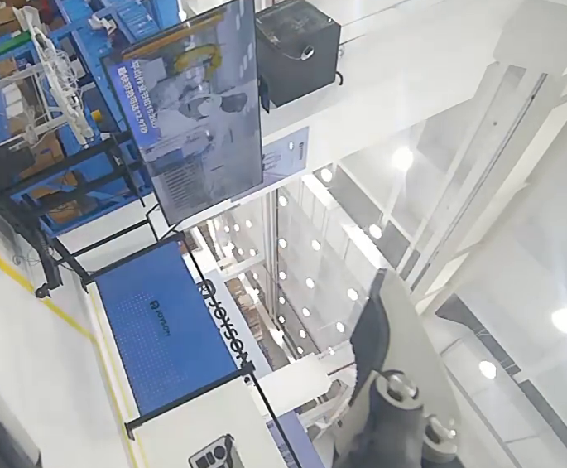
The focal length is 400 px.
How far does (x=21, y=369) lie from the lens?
5.638 feet

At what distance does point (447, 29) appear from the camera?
3.343 meters

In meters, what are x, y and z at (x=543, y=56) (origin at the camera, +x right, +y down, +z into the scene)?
(1.838, -1.262, 3.283)

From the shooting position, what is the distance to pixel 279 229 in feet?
24.691

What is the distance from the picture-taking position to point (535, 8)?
320.6 cm

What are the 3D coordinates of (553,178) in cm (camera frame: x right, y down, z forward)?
(265.5, -54.3, 458.0)

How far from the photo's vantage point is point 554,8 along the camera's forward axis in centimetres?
306.5

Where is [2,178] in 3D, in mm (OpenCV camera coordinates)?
(-1661, -350, 2079)

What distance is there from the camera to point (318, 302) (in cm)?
761.1

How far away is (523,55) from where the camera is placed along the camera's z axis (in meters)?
3.445

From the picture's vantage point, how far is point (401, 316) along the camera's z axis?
117 millimetres

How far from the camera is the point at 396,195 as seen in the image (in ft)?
19.491
